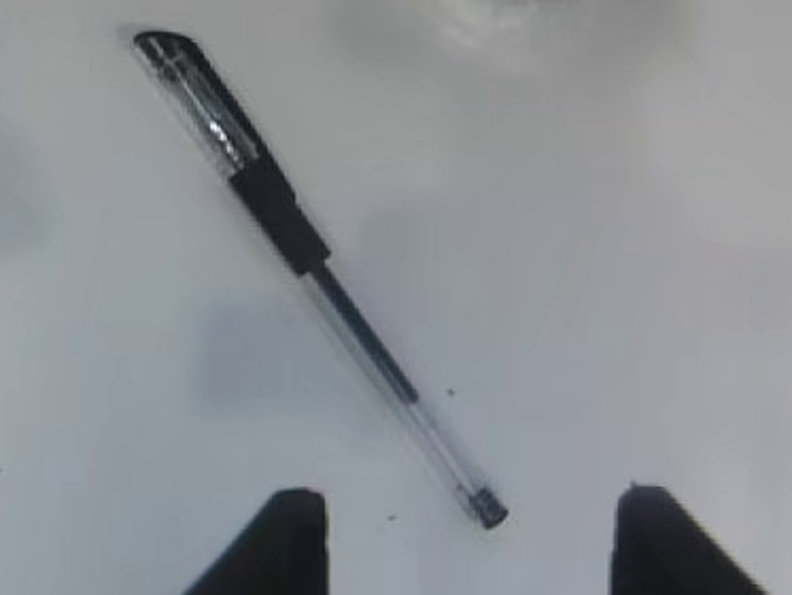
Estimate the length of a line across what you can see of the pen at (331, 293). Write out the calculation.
True span: about 15.1 cm
Edges: (156, 30), (487, 527)
Apparent span = sqrt((487 - 156)^2 + (527 - 30)^2) = 597 px
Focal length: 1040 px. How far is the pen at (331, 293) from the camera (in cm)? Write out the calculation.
Distance = focal length * true span / apparent span = 1040 * 15.1 / 597 = 26.3 cm
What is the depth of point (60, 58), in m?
0.245
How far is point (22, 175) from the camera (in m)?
0.239
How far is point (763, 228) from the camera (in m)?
0.329
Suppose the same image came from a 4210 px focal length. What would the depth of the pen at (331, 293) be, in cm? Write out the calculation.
Distance = focal length * true span / apparent span = 4210 * 15.1 / 597 = 106.5 cm
